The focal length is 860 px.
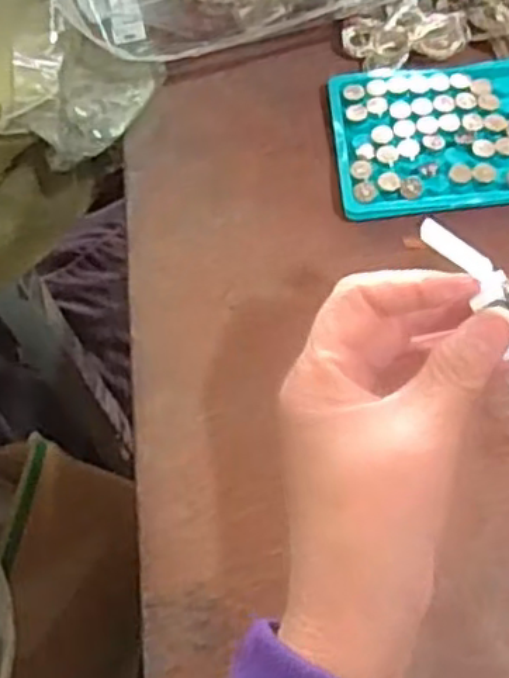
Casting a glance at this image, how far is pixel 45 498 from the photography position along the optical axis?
25.13 inches

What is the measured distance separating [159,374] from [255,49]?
0.697 ft

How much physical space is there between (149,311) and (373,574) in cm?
19.2

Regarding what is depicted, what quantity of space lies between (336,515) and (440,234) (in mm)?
99

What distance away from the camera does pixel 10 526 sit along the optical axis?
61.5cm

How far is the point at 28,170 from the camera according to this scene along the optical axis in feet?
1.74

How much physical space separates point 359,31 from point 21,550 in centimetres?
41.3

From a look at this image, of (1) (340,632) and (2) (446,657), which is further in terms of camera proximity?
(2) (446,657)

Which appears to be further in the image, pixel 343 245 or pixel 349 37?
pixel 349 37

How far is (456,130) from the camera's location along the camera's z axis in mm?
431

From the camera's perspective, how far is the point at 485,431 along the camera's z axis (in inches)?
14.39

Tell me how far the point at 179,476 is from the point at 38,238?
0.868 feet

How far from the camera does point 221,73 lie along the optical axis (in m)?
0.49

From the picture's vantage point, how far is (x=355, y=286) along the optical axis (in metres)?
0.29

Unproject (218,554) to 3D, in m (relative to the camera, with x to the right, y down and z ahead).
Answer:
(-0.014, 0.085, 0.355)

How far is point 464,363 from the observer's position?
276 mm

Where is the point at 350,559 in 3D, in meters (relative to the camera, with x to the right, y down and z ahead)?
(0.030, 0.066, 0.265)

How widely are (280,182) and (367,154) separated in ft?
0.16

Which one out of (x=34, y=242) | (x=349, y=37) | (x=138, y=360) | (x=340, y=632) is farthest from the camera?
(x=34, y=242)

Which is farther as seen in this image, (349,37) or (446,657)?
(349,37)

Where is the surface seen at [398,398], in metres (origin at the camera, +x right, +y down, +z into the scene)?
(0.047, 0.019, 0.277)

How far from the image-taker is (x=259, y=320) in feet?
1.34

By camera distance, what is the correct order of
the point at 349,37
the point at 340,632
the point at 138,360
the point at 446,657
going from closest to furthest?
the point at 340,632 < the point at 446,657 < the point at 138,360 < the point at 349,37
